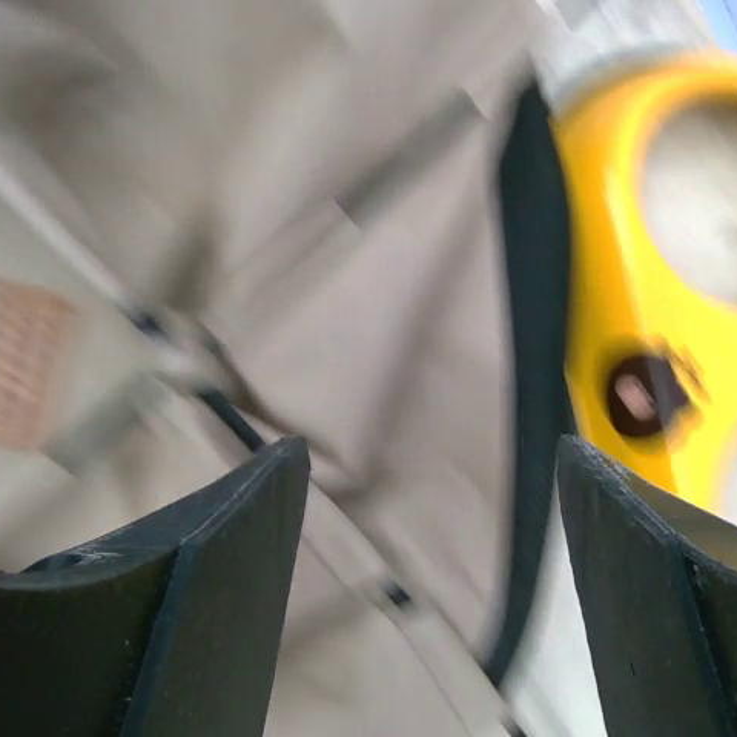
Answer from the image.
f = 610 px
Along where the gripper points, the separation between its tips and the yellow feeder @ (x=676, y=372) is 11 cm.
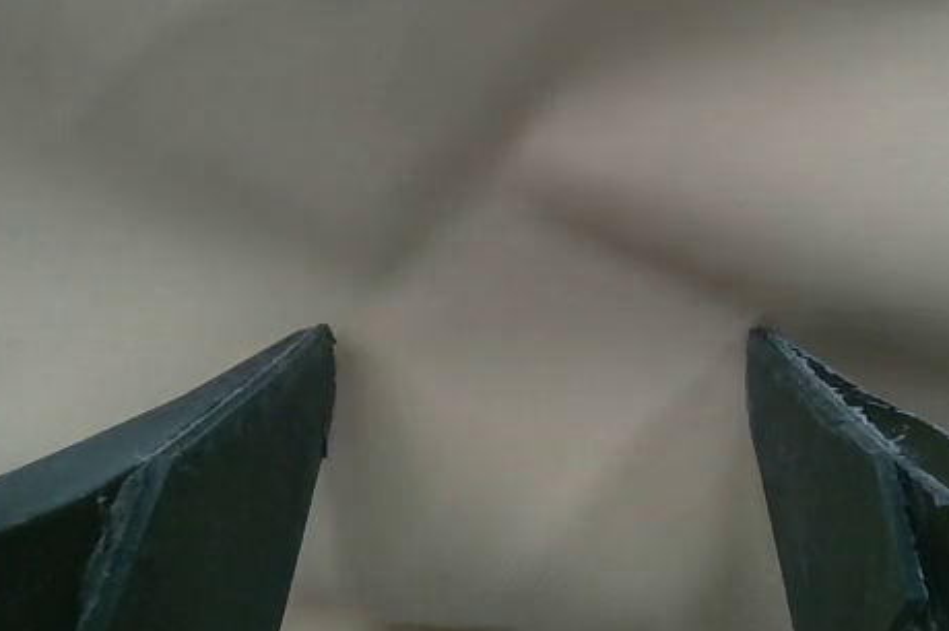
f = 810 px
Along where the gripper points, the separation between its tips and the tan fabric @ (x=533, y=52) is 4 cm.
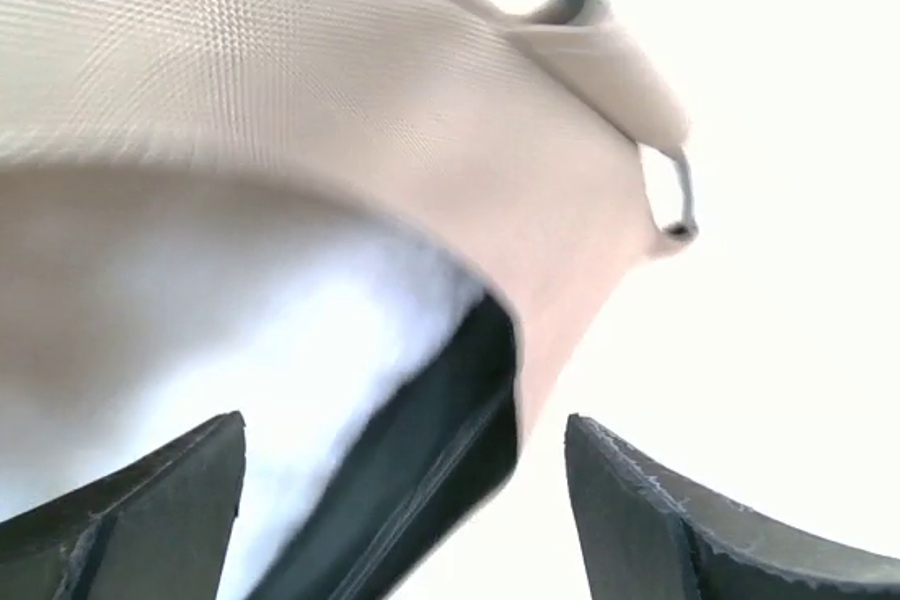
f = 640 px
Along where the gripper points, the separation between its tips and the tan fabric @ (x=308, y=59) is 1 cm.
